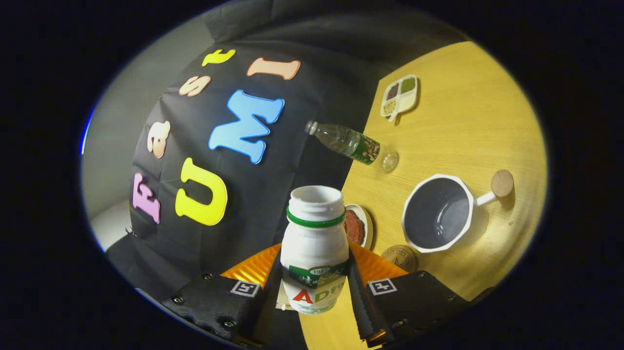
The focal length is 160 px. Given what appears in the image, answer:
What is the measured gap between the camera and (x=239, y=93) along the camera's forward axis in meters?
0.613

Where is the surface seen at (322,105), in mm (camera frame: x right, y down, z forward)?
(27, -406, 664)

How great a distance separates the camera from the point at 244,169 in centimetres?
63.9

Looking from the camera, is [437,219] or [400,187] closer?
[437,219]

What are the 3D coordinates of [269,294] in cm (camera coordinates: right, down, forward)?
(-2.8, 7.7, 6.8)

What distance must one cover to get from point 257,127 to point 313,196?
0.650m

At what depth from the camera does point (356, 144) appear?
1.064ft

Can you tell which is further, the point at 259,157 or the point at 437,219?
the point at 259,157

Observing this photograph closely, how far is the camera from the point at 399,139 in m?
0.390

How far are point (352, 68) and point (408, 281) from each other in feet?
3.313

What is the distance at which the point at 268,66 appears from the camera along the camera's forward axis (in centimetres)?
61.4

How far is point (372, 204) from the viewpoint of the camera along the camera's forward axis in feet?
1.299

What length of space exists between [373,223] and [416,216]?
215mm

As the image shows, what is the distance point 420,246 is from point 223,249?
826 millimetres

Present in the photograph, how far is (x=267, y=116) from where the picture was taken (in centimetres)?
64.0

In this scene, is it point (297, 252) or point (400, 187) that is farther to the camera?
point (400, 187)

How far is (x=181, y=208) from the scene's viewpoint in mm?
592
